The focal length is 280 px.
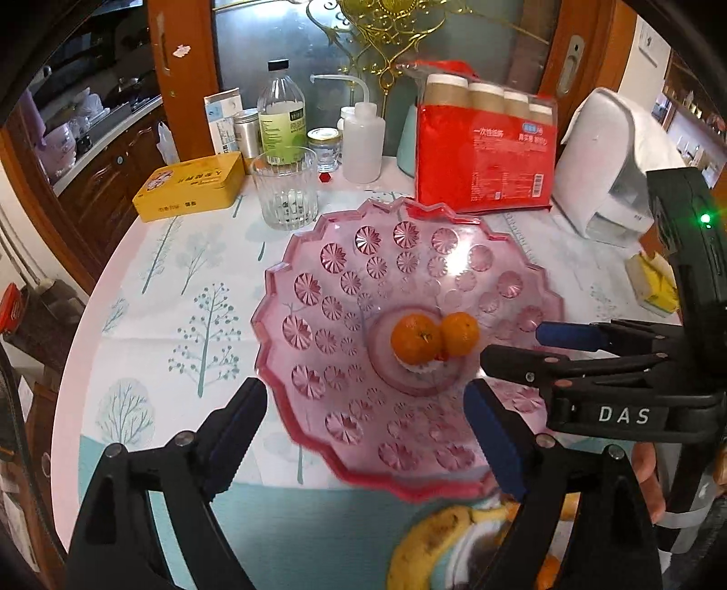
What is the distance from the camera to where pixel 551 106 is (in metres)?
0.296

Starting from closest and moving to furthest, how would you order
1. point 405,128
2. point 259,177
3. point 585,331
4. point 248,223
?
point 585,331 < point 259,177 < point 248,223 < point 405,128

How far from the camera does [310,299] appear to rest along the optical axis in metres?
0.242

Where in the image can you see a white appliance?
[605, 168]

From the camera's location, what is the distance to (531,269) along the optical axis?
0.248 m

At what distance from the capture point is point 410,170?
0.420 metres

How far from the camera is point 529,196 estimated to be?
37.2 centimetres

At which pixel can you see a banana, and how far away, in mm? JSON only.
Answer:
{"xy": [427, 540], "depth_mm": 148}

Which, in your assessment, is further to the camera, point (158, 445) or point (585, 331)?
point (158, 445)

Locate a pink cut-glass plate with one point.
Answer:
(273, 290)

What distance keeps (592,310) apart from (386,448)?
36.6 centimetres

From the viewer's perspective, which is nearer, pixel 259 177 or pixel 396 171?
pixel 259 177

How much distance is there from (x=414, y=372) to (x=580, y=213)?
0.445 meters

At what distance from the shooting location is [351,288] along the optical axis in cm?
27.4

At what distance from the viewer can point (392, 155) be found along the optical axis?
18.88 inches

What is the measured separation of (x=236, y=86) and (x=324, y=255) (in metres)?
0.408

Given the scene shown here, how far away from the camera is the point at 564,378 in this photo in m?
0.093

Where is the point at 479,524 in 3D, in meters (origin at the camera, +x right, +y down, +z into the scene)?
(0.104, 0.192, 0.175)

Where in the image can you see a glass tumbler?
(285,190)

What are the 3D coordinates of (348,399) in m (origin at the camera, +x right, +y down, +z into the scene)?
(-0.011, 0.072, 0.211)

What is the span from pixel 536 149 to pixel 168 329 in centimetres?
56.0

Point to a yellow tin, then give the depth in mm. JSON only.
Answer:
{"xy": [191, 186], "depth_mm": 327}
